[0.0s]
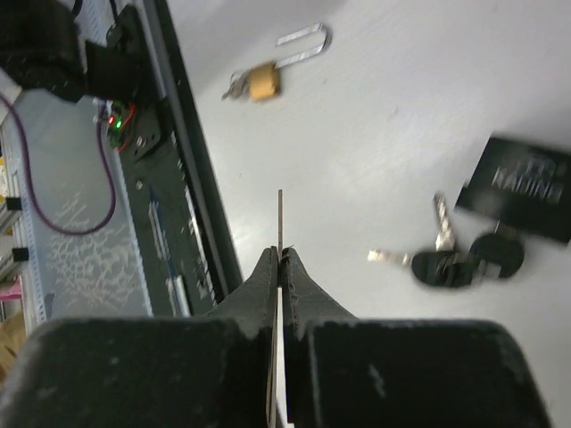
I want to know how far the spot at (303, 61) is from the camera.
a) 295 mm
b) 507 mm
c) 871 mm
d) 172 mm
a) 295 mm
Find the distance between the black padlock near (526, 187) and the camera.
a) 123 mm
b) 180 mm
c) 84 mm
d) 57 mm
b) 180 mm
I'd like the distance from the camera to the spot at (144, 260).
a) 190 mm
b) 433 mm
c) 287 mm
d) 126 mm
b) 433 mm
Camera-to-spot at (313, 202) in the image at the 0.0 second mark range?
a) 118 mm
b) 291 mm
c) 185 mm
b) 291 mm
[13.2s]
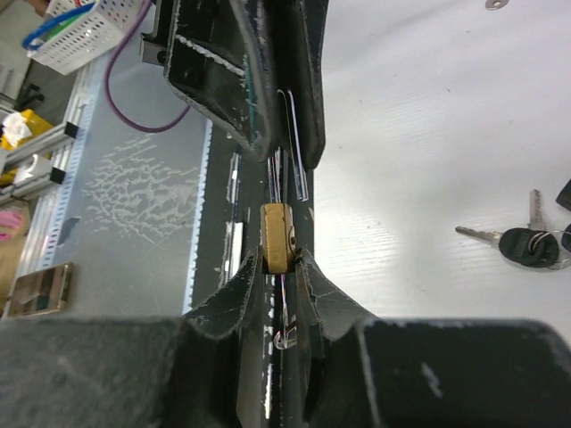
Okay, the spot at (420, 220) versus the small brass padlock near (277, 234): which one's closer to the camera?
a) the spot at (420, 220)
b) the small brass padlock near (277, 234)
b) the small brass padlock near (277, 234)
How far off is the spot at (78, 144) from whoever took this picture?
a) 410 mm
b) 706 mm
b) 706 mm
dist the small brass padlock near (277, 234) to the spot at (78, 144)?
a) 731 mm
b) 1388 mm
a) 731 mm
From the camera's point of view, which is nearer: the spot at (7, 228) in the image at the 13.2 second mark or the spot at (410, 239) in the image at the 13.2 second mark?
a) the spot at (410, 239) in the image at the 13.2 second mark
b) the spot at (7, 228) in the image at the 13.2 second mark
a) the spot at (410, 239) in the image at the 13.2 second mark
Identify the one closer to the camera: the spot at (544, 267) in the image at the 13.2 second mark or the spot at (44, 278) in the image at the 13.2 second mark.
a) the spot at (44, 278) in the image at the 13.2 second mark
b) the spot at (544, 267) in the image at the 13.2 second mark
b) the spot at (544, 267) in the image at the 13.2 second mark
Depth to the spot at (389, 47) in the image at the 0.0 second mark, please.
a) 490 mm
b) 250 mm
b) 250 mm
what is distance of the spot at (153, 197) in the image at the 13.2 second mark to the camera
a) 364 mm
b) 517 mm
b) 517 mm
